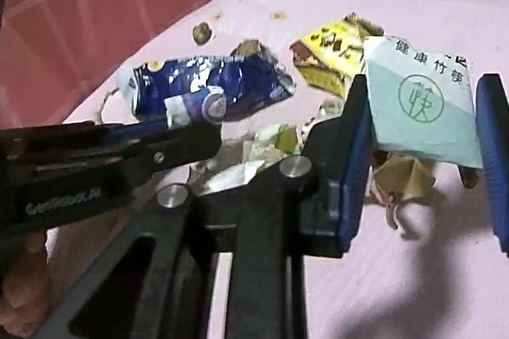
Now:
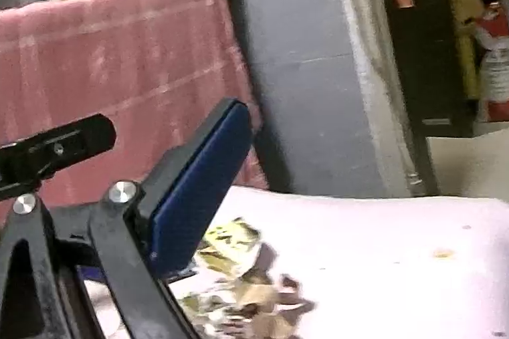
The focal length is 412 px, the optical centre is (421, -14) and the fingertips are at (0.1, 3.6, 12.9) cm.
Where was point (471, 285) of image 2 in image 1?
out of view
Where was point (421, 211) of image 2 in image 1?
out of view
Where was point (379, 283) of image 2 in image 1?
out of view
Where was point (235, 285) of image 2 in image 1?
[346, 110]
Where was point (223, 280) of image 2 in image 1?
[331, 104]
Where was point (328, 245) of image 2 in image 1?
[475, 46]
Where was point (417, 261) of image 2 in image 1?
out of view
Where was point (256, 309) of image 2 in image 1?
[384, 156]
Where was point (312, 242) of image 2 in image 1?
[450, 44]
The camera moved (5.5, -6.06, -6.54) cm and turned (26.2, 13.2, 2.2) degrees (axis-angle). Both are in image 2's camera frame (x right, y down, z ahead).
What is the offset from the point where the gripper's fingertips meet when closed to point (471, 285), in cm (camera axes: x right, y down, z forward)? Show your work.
Match in image 1: out of view, so can't triangulate
Depth by eye ≈ 20.4 cm
Right of the camera ≈ 3.1 cm
Down from the camera ≈ 18.6 cm
From the fingertips = (right, down, depth) - fingertips = (3.1, 18.6, 20.4) - (0.1, 3.6, 12.9) = (3.0, 15.0, 7.5) cm
Would closing now pinch that exact spot? no
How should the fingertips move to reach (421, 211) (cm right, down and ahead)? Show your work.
Match in image 1: out of view, so can't triangulate
Depth by eye ≈ 30.6 cm
Right of the camera ≈ 0.0 cm
Down from the camera ≈ 18.8 cm
From the fingertips = (right, down, depth) - fingertips = (0.0, 18.8, 30.6) - (0.1, 3.6, 12.9) = (-0.1, 15.2, 17.7) cm
Would closing now pinch that exact spot? no
